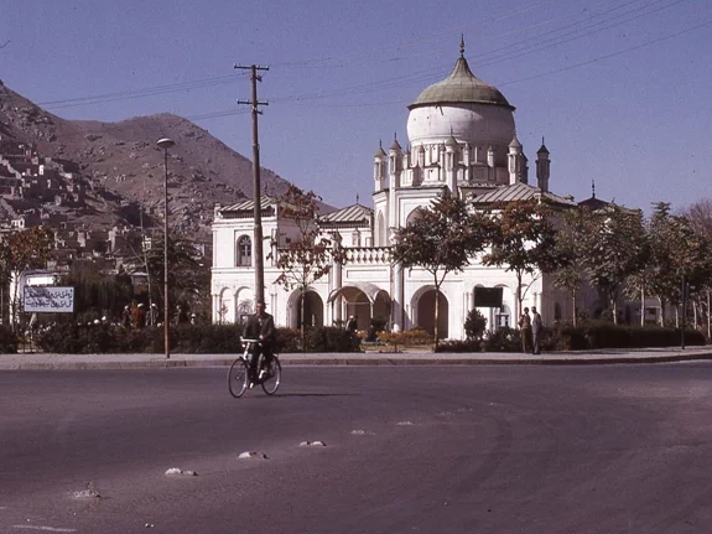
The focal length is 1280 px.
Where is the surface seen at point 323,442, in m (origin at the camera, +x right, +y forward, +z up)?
(-0.34, 13.85, -1.89)

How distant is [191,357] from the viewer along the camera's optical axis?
3452 cm

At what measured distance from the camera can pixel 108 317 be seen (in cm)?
4042

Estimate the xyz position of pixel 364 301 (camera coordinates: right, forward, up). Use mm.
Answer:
(460, 67673, -1824)

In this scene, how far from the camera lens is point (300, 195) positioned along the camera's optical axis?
48.0 metres

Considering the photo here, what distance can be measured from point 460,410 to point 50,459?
7.15 meters

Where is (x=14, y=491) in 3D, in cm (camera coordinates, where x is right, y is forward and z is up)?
(-272, 1037, -179)

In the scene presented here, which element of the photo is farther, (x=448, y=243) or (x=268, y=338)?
(x=448, y=243)

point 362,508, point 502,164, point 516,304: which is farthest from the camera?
point 502,164

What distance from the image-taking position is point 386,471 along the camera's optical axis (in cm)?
1153

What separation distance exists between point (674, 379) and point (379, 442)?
552 inches

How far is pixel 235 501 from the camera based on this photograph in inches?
389

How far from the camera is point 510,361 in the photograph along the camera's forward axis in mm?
35395

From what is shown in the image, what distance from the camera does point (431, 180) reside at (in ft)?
232

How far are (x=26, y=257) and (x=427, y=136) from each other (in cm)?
2420

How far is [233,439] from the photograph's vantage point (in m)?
14.5

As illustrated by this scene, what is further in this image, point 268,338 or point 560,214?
point 560,214

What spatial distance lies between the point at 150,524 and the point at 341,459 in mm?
3872

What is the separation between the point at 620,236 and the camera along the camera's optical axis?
53.1 m

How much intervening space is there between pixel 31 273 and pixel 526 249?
2099 centimetres

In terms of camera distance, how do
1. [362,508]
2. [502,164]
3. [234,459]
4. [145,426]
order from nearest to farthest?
[362,508]
[234,459]
[145,426]
[502,164]

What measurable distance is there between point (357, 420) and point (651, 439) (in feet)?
13.5

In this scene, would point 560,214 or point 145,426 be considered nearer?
point 145,426
